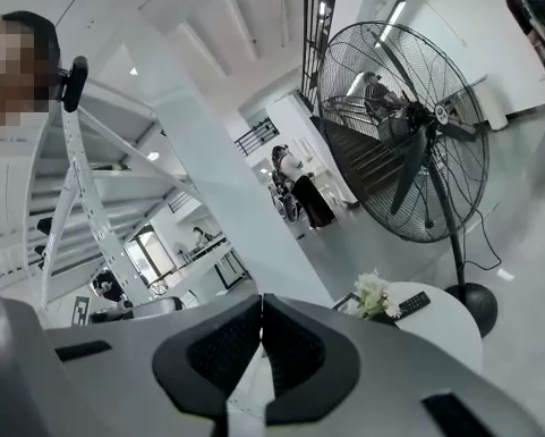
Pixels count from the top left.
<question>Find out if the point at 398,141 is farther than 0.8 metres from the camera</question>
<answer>No</answer>
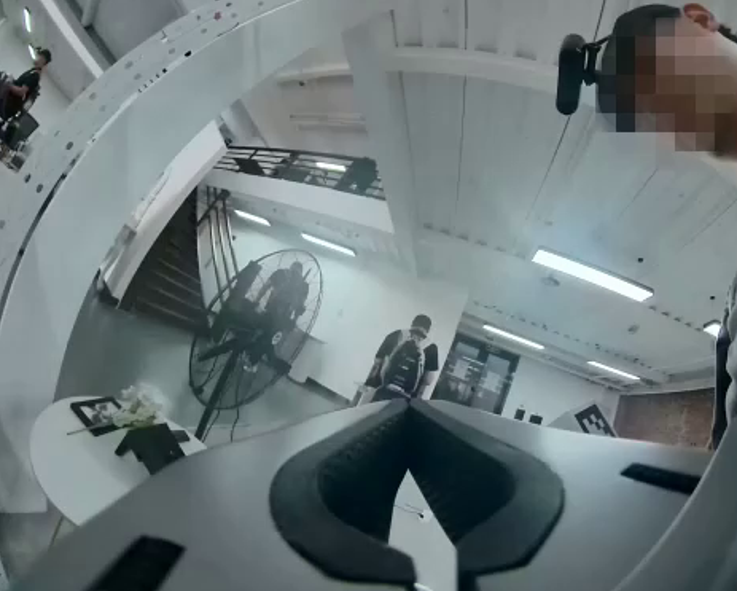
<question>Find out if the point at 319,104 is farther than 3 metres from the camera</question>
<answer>Yes</answer>
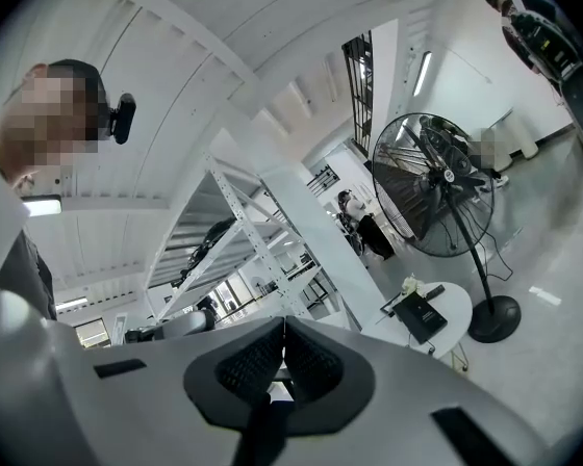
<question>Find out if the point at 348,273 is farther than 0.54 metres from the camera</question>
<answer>Yes</answer>
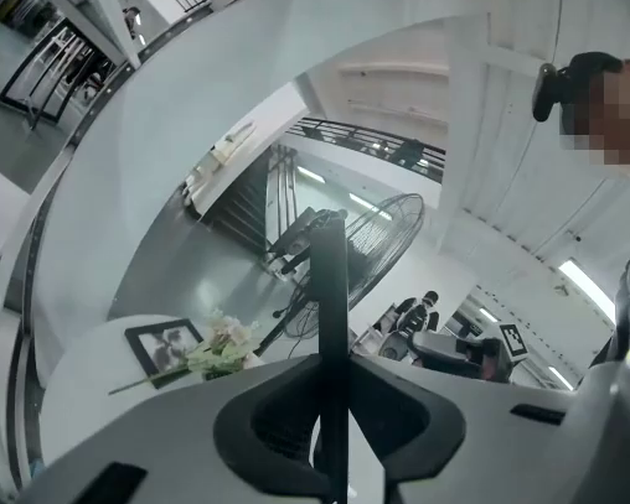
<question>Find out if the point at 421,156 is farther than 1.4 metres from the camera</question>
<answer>Yes</answer>
